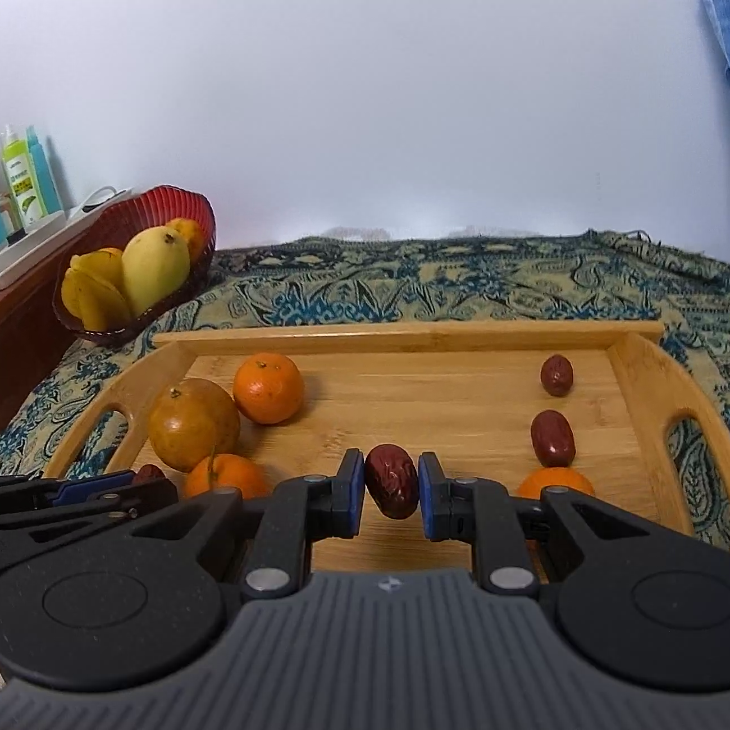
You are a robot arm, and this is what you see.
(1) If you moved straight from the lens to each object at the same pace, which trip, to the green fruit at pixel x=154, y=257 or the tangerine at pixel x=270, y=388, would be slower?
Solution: the green fruit
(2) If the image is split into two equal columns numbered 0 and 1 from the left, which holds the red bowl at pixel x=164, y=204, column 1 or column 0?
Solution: column 0
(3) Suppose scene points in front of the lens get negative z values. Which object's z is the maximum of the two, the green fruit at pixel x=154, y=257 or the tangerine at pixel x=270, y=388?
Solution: the tangerine
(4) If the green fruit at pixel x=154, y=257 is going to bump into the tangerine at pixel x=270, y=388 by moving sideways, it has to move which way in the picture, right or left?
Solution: right
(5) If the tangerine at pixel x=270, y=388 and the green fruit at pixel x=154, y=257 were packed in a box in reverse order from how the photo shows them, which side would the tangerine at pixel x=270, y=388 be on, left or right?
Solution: left
